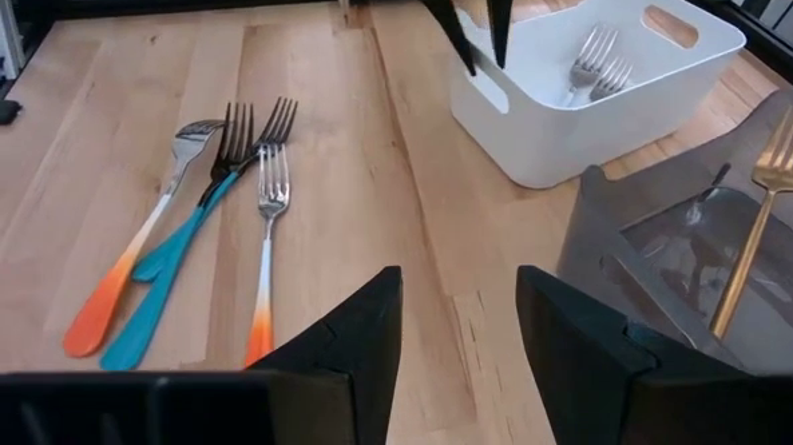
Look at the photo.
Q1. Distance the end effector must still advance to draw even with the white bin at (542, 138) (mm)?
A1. 181

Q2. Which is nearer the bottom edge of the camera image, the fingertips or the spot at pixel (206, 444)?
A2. the spot at pixel (206, 444)

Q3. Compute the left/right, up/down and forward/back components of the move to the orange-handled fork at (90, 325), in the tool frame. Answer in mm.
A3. left: 199 / down: 92 / forward: 108

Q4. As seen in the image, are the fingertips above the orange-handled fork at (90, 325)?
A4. yes

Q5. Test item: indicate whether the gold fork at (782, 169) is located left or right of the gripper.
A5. right

